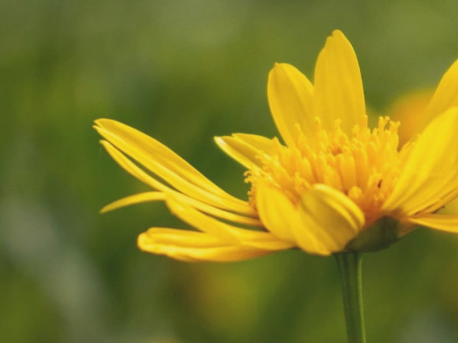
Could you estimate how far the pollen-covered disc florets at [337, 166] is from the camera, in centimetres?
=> Roughly 19.3 centimetres.
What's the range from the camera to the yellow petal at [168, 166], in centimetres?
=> Roughly 18.4 centimetres.
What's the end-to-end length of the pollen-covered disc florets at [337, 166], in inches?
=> Roughly 0.7 inches.
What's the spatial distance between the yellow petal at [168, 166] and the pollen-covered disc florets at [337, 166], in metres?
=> Roughly 0.021 metres.
